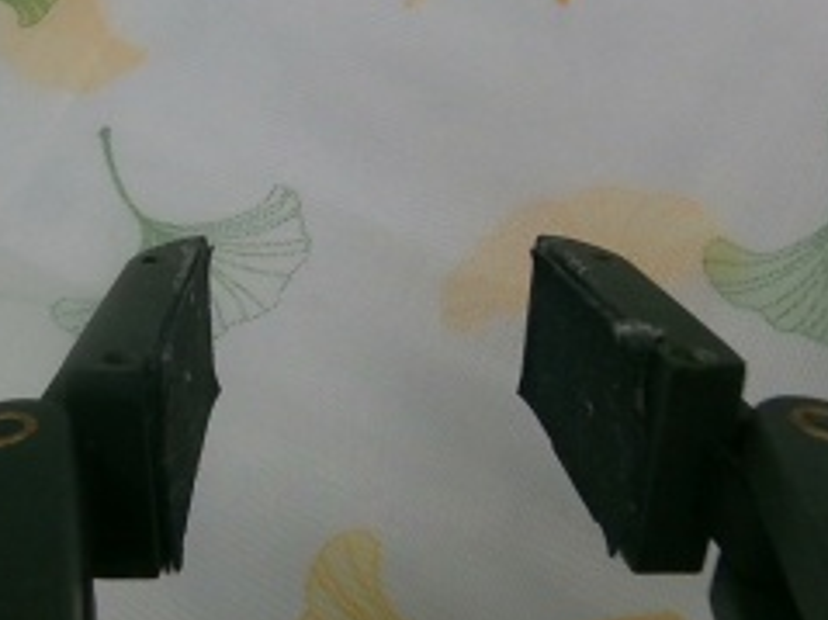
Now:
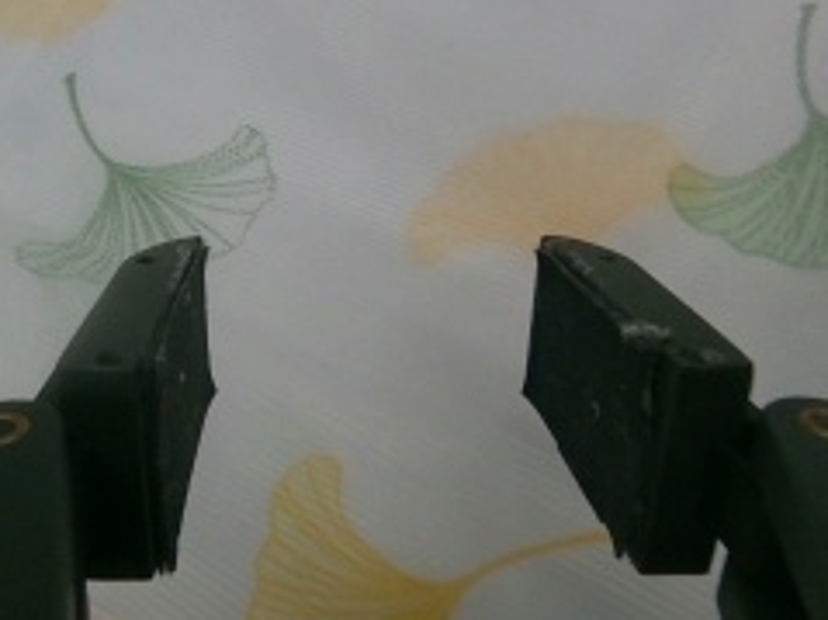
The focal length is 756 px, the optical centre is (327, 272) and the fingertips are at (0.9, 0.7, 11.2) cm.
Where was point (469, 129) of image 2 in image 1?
[503, 195]
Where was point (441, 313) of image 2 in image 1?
[474, 379]
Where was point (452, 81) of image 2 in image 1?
[486, 145]
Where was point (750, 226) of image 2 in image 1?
[786, 304]
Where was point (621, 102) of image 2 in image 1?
[656, 172]
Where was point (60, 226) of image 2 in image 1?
[95, 283]
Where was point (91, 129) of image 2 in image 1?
[126, 184]
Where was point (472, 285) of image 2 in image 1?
[506, 352]
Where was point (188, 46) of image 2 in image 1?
[223, 103]
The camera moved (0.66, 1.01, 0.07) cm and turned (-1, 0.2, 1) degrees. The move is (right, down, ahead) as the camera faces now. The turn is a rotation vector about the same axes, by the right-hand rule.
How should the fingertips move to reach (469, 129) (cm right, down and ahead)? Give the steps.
Match in image 1: (503, 195)
Lens distortion: small
Without the rotation = (503, 195) rotated by (1, -0.2, -1) degrees = (499, 179)
Parallax in y = 179 − 129 = 50 px
Pixels from centre = 179 − 272 = -93 px
Depth = (focal length × move down − pixels from centre × move ahead) ÷ parallax = (756 × 1.01 − (-93) × 0.07) ÷ 50 = (763.56 − (-6.51)) ÷ 50 = 770.07 ÷ 50 = 15.4 cm
Right of the camera = (x − centre x) × depth ÷ focal length = (469 − 327) × 15.4 ÷ 756 = 2.9 cm
Down from the camera = (y − centre y) × depth ÷ focal length = (129 − 272) × 15.4 ÷ 756 = -2.9 cm
Offset = (right, down, depth) − fingertips = (2.9, -2.9, 15.4) − (0.9, 0.7, 11.2) = (2.0, -3.6, 4.2) cm
Would the fingertips close on that exact spot? no
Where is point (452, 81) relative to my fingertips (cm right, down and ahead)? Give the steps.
Match in image 1: (486, 145)
Lens distortion: small
Without the rotation = (486, 145) rotated by (1, -0.2, -1) degrees = (481, 129)
Parallax in y = 129 − 81 = 48 px
Pixels from centre = 129 − 272 = -143 px
Depth = (focal length × move down − pixels from centre × move ahead) ÷ parallax = (756 × 1.01 − (-143) × 0.07) ÷ 48 = (763.56 − (-10.01)) ÷ 48 = 773.57 ÷ 48 = 16.1 cm
Right of the camera = (x − centre x) × depth ÷ focal length = (452 − 327) × 16.1 ÷ 756 = 2.7 cm
Down from the camera = (y − centre y) × depth ÷ focal length = (81 − 272) × 16.1 ÷ 756 = -4.1 cm
Offset = (right, down, depth) − fingertips = (2.7, -4.1, 16.1) − (0.9, 0.7, 11.2) = (1.8, -4.8, 4.9) cm
Would the fingertips close on that exact spot? no
